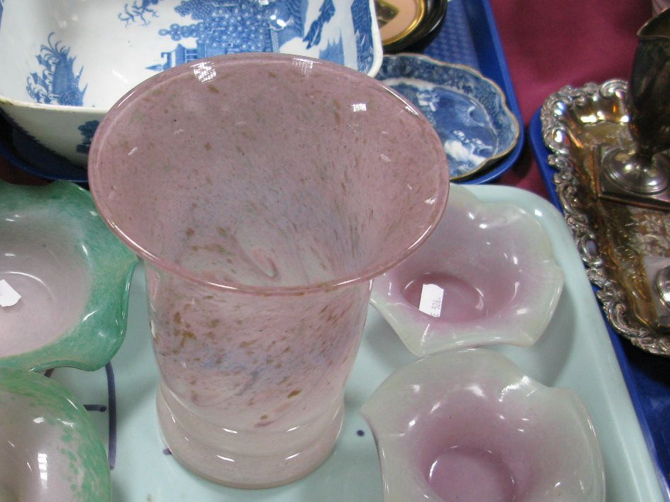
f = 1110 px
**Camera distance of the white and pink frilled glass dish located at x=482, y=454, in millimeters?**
~567 millimeters

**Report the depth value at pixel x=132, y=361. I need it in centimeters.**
~62 centimeters

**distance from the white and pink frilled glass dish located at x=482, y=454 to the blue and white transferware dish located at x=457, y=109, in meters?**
~0.29 meters

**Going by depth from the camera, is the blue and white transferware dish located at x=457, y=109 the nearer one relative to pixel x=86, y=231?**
no

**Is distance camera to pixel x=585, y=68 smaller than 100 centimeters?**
yes

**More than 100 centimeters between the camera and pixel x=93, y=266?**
no

